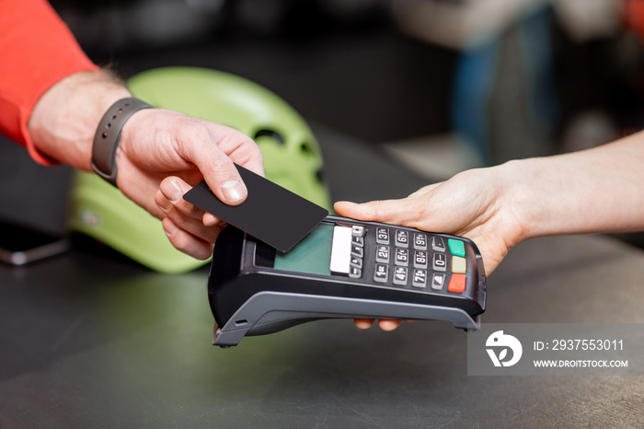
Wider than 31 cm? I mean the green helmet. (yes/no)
no
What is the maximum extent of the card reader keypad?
8.6 cm
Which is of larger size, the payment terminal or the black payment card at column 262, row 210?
the payment terminal
